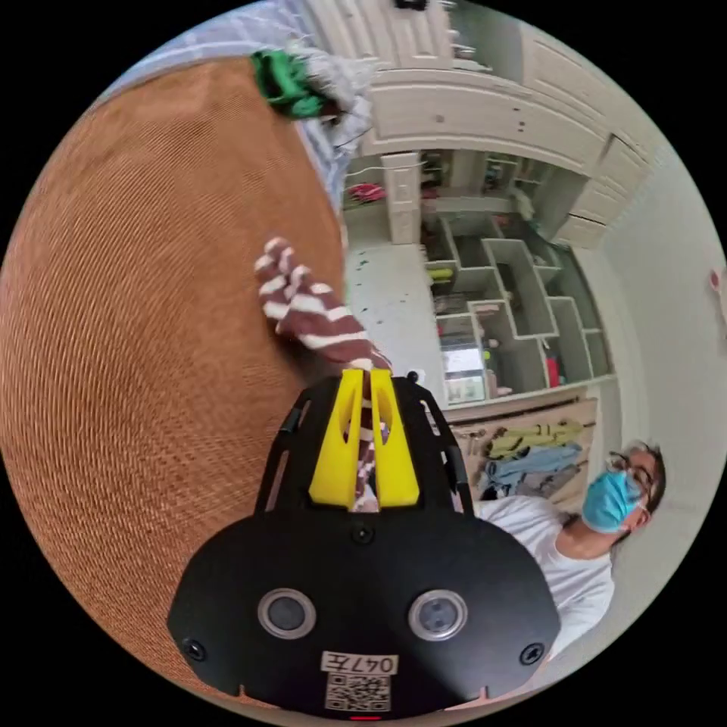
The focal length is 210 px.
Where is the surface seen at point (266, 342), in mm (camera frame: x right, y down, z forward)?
(-148, -39, 296)

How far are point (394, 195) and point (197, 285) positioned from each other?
181.6cm

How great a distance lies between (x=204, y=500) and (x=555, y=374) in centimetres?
256.0

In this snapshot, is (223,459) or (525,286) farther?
(525,286)

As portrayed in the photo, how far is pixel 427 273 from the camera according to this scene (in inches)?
80.82

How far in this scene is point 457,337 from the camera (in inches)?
80.08

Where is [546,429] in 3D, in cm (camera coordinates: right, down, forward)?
(165.8, 55.9, 148.6)

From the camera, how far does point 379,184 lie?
4.228ft

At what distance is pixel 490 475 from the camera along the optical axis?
1506 mm

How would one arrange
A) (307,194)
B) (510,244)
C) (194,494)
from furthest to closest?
(510,244) > (307,194) > (194,494)

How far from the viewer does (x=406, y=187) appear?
1.287m

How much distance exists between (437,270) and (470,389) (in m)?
1.288

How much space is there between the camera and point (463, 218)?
226.2cm

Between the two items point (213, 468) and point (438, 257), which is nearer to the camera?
point (213, 468)

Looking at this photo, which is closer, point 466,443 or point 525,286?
point 466,443

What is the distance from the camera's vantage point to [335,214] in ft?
2.407

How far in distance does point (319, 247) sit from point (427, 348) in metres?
1.500

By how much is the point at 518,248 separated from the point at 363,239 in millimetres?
1959

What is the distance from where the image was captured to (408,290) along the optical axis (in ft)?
6.569

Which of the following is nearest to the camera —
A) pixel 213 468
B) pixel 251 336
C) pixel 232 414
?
pixel 213 468

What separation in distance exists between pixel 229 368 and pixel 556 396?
2516 mm

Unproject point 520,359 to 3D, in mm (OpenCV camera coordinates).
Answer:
(1640, -99, 1906)

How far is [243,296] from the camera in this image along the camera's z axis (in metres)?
0.251
